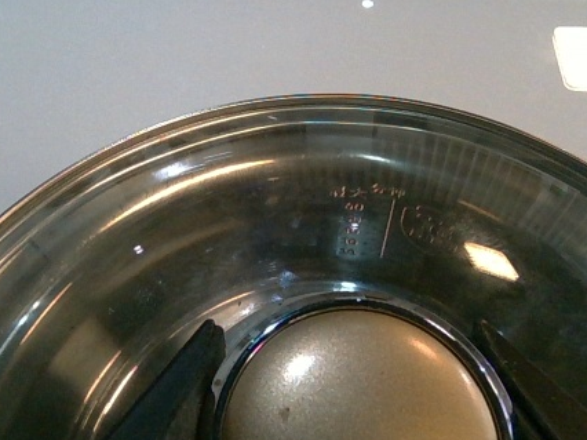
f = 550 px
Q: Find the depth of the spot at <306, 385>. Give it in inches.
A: 3.1 in
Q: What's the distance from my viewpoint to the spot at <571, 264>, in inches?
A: 7.1 in
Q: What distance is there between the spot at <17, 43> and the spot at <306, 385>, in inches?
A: 18.5 in
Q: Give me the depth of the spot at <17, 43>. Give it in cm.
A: 45.2 cm
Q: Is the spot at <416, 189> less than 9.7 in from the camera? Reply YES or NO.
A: YES
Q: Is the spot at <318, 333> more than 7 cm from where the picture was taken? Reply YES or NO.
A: YES
